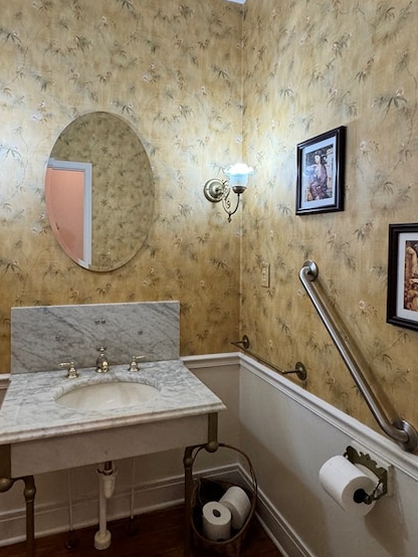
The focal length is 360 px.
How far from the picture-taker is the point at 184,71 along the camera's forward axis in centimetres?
182

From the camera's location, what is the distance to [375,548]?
1309 mm

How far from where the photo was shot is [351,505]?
1.22m

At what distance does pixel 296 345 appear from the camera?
1652mm

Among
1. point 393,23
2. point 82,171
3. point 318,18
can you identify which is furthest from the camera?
point 82,171

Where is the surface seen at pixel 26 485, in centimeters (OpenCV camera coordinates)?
(-65, 72, 125)

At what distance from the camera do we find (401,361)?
1186mm

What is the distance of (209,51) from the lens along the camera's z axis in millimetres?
1877

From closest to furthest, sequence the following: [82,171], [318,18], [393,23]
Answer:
[393,23]
[318,18]
[82,171]

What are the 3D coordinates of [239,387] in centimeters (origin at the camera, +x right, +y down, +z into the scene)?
(16, 61, 213)

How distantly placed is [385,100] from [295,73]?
553 mm

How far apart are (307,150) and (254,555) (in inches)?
72.0

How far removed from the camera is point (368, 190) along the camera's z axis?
4.12ft

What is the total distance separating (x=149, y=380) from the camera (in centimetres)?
165

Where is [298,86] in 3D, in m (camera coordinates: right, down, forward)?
(0.39, -0.85, 1.56)

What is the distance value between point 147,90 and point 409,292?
150 centimetres

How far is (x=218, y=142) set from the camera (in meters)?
1.95

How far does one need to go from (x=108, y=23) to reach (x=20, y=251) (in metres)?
1.21

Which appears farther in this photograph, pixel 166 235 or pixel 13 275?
pixel 166 235

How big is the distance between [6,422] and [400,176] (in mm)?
1517

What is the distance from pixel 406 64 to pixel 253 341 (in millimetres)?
1365

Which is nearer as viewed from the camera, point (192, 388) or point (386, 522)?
point (386, 522)
